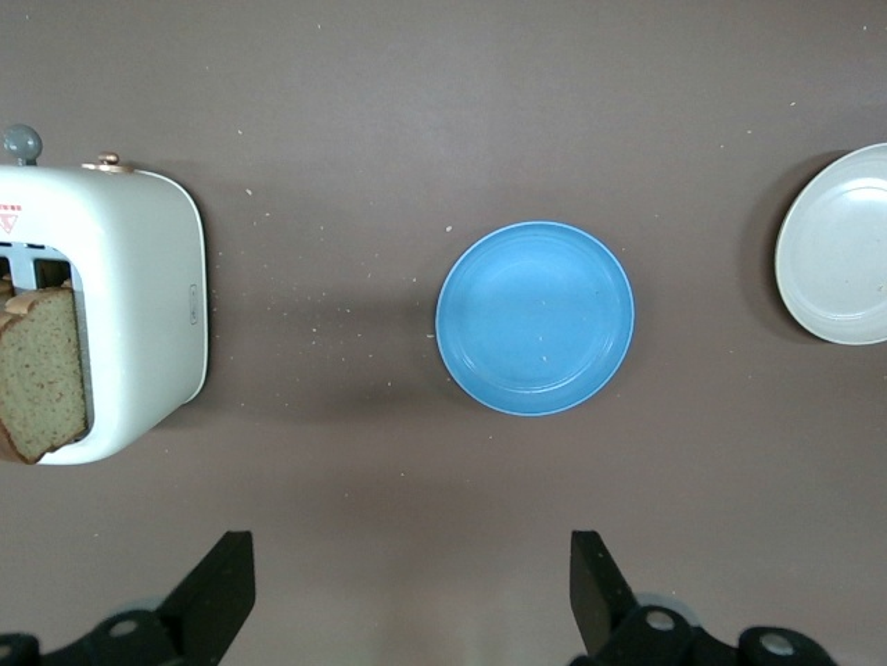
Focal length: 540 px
**Question:** Tell me: which way should the gripper move sideways to line up with the toaster, left or right? Format: JSON
**Answer:** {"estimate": "left"}

**Question:** Say right or left: where is the blue plate at pixel (534, 325) relative to the gripper jaws in the photo? Format: JSON
**Answer:** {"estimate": "right"}

**Question:** Determine if the blue plate at pixel (534, 325) sits right or left of the bread slice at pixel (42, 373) in the picture. Format: JSON
**Answer:** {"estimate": "right"}

**Question:** Is the toaster at a larger or smaller distance from the camera than the blue plate at pixel (534, 325)? Say farther or closer. Format: JSON
**Answer:** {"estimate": "closer"}

**Question:** With respect to the picture, does the bread slice head down or up to reach the toaster? Format: JSON
**Answer:** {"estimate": "up"}

**Question:** which vertical way in the frame should the gripper move to stay clear of the blue plate at pixel (534, 325)? Format: JSON
**Answer:** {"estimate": "down"}

**Question:** Tell me: is the bread slice closer to or farther from the camera than the blue plate at pixel (534, 325)? Format: JSON
**Answer:** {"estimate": "closer"}

